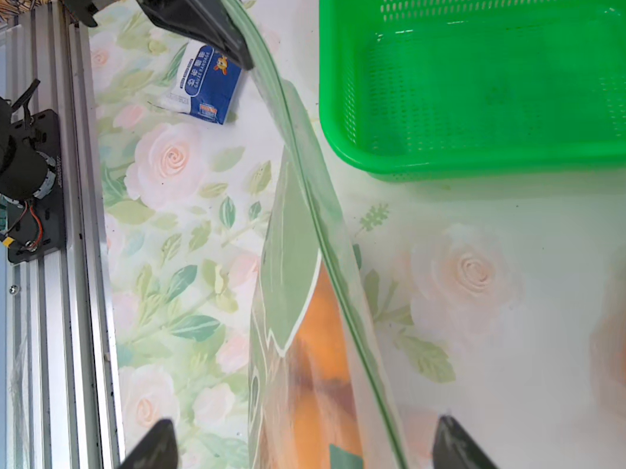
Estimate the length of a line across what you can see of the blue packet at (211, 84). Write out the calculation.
True size ≈ 6.9 cm
Edge pixels: (178, 73), (233, 92)
Size in the image = √((233 − 178)² + (92 − 73)²) = 58 px
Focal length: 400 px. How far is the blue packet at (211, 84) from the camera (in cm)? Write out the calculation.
Depth = focal length × true size / size in the image = 400 × 6.9 / 58 = 47.6 cm
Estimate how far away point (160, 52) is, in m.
0.55
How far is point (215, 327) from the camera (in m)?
0.41
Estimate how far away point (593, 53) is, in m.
0.44
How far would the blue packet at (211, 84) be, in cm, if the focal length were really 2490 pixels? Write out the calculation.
Depth = focal length × true size / size in the image = 2490 × 6.9 / 58 = 296.2 cm
